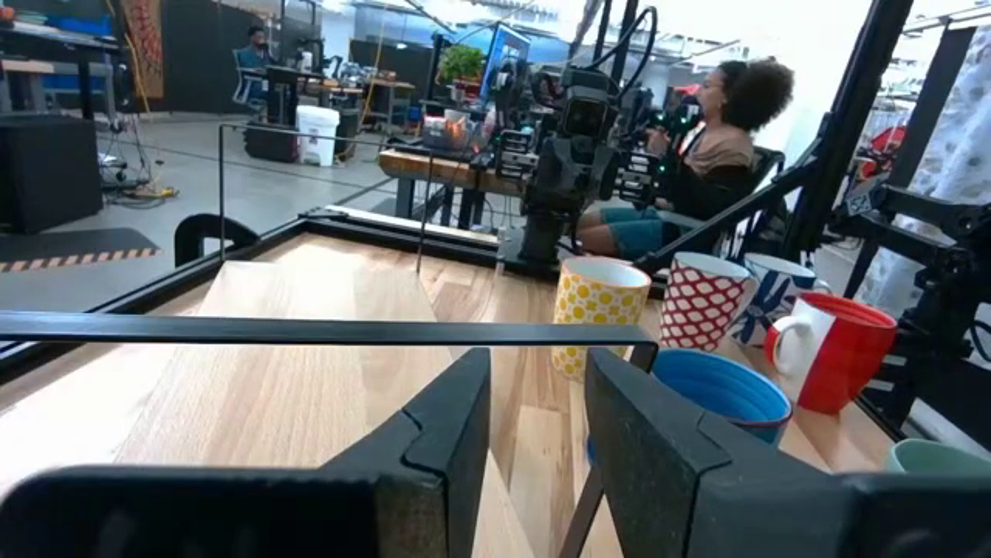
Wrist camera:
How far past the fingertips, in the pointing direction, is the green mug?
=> 5.6 inches.
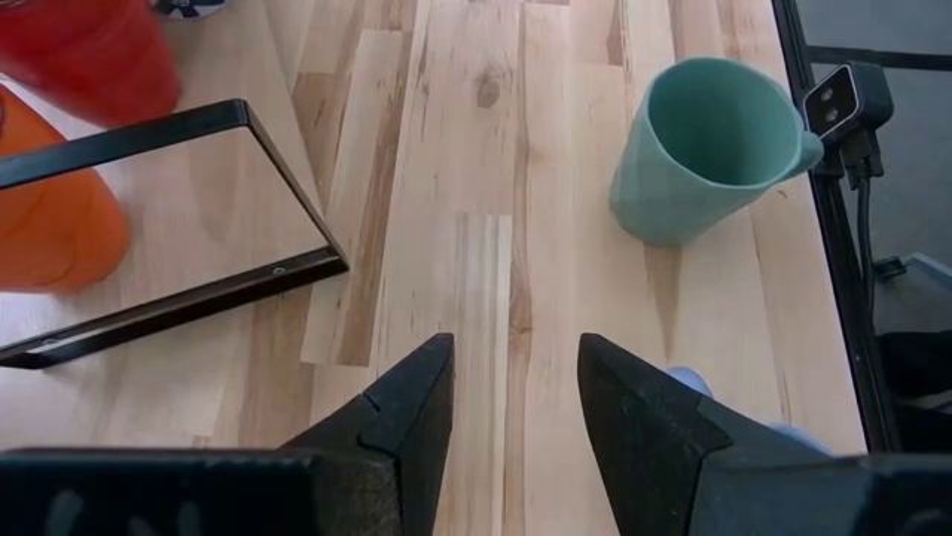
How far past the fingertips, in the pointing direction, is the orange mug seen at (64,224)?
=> 5.1 inches.
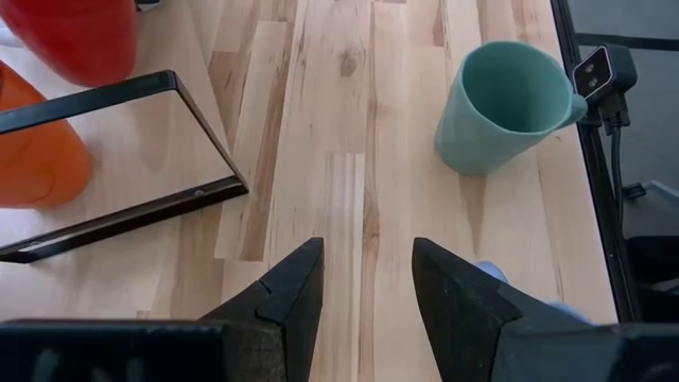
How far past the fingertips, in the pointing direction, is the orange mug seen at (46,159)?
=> 5.1 inches.
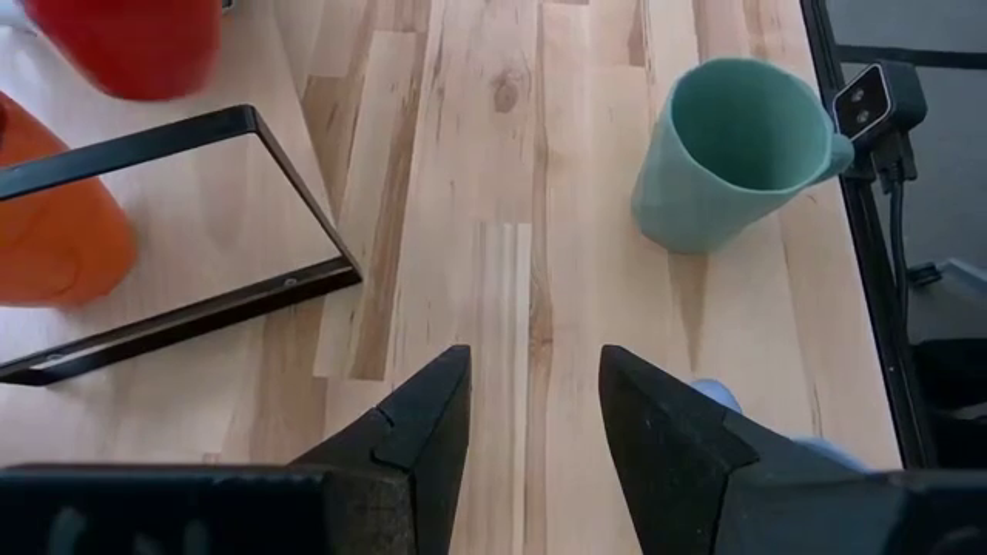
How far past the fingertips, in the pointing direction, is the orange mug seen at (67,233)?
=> 5.1 inches.
